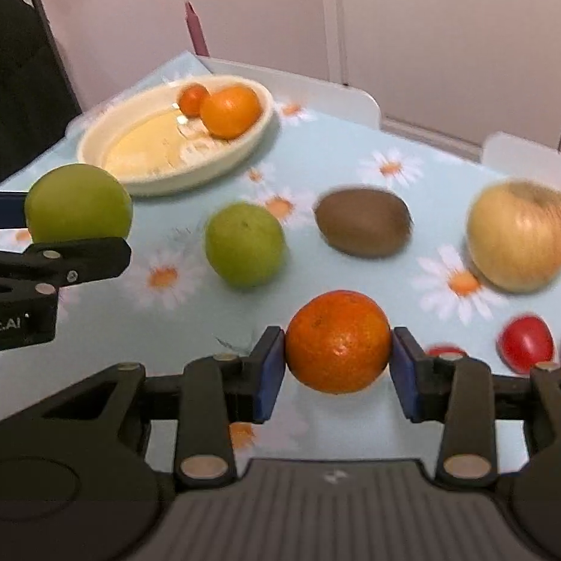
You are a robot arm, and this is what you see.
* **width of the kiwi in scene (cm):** 6.3
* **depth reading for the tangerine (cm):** 12.7
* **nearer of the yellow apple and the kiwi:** yellow apple
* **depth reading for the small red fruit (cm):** 21.7
